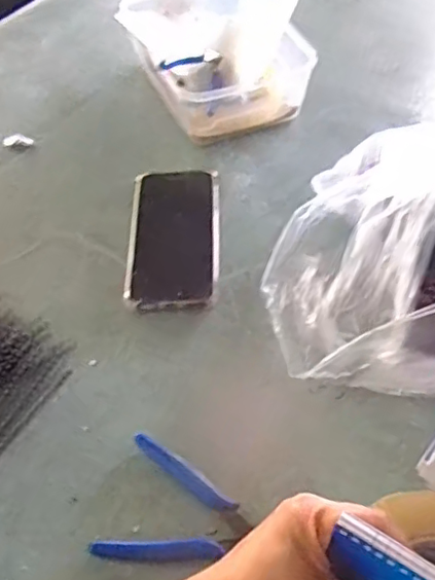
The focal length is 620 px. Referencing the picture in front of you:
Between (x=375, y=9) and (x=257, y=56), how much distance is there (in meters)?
0.296

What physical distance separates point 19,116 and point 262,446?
1.706ft

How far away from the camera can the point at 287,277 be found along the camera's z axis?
53.5 centimetres

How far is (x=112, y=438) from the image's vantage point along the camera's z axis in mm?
466

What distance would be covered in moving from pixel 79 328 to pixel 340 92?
424 millimetres

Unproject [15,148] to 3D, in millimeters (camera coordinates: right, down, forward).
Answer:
(-228, -160, 716)

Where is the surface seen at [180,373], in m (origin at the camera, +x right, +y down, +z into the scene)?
(-0.030, 0.069, 0.504)

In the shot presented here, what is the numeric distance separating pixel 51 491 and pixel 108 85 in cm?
52.1

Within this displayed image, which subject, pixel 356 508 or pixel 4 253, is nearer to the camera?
pixel 356 508

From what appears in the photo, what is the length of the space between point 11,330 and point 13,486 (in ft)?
0.451

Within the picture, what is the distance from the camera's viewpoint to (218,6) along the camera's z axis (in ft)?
2.601

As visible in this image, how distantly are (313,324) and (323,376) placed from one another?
0.146 ft

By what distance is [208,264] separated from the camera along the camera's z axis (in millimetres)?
562

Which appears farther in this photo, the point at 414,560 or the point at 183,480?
the point at 183,480

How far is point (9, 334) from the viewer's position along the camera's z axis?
519mm

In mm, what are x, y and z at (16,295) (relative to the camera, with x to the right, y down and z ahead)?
(-178, 6, 556)

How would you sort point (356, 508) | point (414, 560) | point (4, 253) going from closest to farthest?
point (414, 560), point (356, 508), point (4, 253)

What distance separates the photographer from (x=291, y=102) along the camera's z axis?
2.299ft

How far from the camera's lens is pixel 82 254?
58.7 centimetres

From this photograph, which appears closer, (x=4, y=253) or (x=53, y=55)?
(x=4, y=253)

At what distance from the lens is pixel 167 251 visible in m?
0.574

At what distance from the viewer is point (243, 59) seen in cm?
72.0

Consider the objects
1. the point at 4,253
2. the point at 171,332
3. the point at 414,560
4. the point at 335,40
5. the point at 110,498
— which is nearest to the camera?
the point at 414,560
